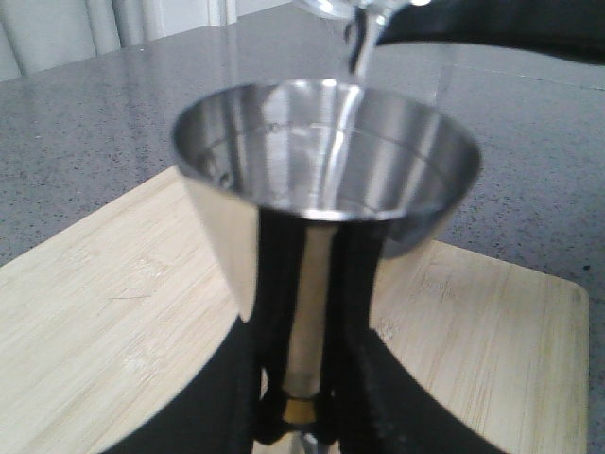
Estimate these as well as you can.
[request] Of the two, pixel (89, 420) and pixel (568, 297), which one is farther back?
[reply] pixel (568, 297)
[request] Distance, pixel (568, 297) to pixel (304, 354)?
[reply] 21 cm
[request] Along the viewing direction, how far away is pixel (198, 199)?
[reply] 8 cm
[request] From the camera's viewpoint, is pixel (254, 76) closer in than pixel (304, 354)? (Y/N)
[reply] N
[request] How far is pixel (8, 228) from where the picture was taken?
[reply] 31 cm
[request] Pixel (89, 420) to pixel (8, 228), how far?
[reply] 18 cm
